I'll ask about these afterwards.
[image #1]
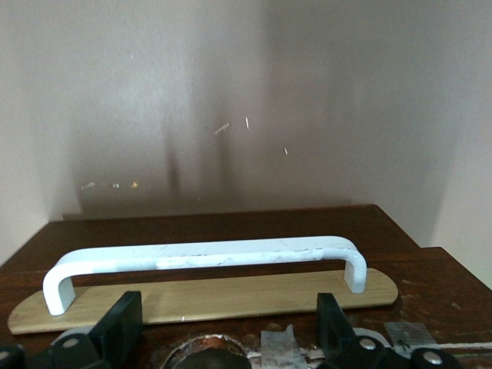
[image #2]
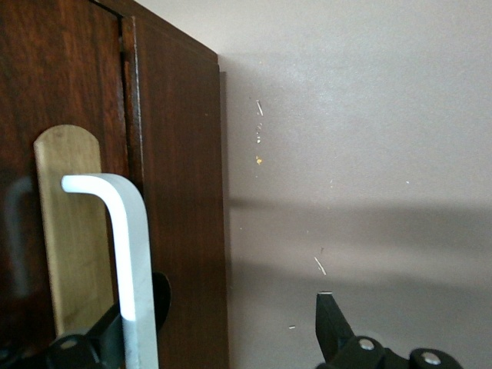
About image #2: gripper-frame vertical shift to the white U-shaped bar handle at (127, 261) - 3.7cm up
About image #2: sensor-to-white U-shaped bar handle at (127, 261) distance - 11.6cm
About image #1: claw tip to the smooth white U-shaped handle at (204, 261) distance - 3.5cm
